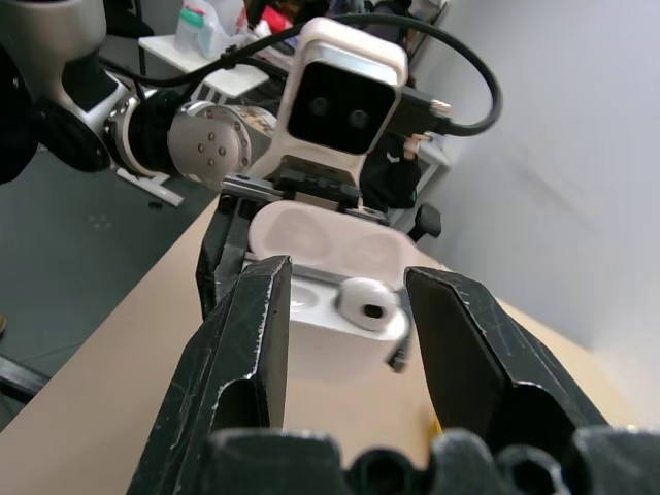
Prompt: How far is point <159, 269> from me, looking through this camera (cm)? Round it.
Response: 36 cm

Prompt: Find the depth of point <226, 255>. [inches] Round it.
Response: 5 in

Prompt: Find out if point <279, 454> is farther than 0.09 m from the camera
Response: no

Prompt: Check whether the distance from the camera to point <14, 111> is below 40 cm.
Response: yes

